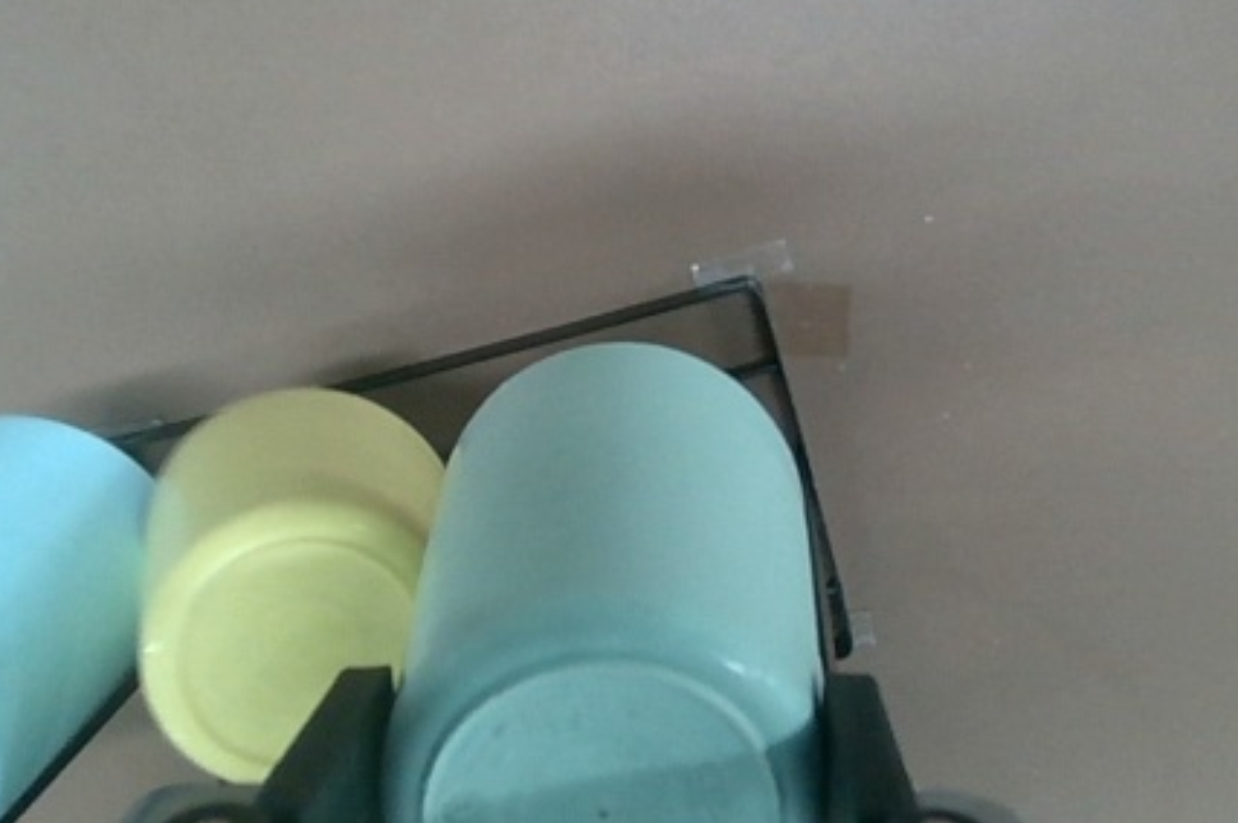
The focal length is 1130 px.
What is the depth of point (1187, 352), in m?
0.35
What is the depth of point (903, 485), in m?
0.36
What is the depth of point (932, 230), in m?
0.34
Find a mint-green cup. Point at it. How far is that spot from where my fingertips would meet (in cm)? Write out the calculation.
Where the fingertips would meet: at (614, 728), depth ≈ 16.4 cm
Mint-green cup: at (601, 679), depth ≈ 13.4 cm
Forward = object depth - fingertip depth = 13.4 - 16.4 = -3.0 cm
Right of the fingertips ≈ 0.0 cm
Down from the fingertips ≈ -1.7 cm
Distance = √(forward² + right² + down²) = √((-3.0)² + 0.0² + (-1.7)²) = 3.4 cm
